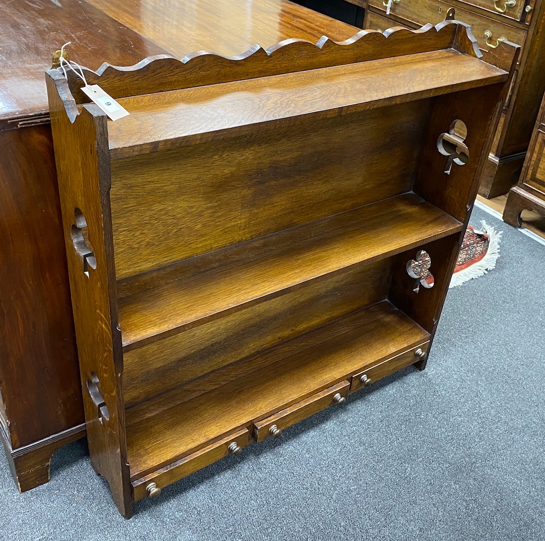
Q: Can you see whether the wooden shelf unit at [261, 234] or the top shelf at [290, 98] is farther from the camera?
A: The wooden shelf unit
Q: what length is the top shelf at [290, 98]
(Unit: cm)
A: 68.8 cm
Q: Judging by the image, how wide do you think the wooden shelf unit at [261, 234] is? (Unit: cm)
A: 93.2 cm
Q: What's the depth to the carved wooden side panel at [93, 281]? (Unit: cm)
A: 162.7 cm
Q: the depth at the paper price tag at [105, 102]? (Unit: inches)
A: 57.9 in
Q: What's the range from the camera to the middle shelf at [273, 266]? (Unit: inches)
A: 74.2 in
